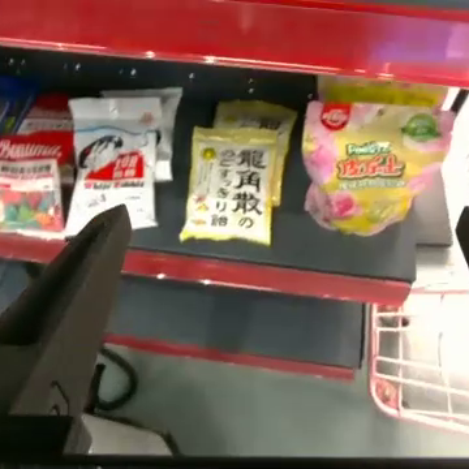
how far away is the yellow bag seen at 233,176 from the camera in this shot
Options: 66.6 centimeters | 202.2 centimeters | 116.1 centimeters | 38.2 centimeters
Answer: 66.6 centimeters
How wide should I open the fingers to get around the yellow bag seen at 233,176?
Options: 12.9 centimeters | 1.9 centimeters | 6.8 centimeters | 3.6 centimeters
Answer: 12.9 centimeters
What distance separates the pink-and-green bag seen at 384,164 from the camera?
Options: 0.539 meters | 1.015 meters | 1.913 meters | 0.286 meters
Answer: 0.539 meters
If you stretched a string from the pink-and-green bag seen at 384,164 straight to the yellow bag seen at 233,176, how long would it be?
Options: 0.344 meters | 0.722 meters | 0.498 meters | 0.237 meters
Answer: 0.237 meters
